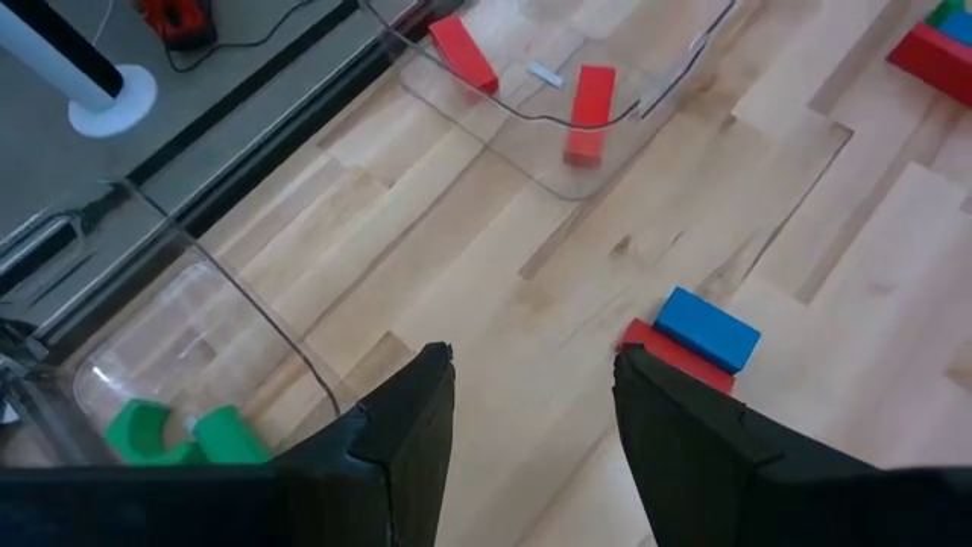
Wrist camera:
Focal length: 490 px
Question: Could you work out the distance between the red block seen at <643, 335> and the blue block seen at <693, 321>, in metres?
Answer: 0.033 metres or so.

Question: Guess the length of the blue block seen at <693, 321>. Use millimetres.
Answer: Around 61 millimetres, longest side.

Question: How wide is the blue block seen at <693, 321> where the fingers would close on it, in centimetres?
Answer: About 3.2 centimetres.

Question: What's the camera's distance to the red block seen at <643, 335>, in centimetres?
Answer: Approximately 33.1 centimetres.

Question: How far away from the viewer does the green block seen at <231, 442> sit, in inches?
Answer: It's 12.4 inches away.

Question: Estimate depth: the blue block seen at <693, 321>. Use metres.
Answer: Close to 0.319 metres.

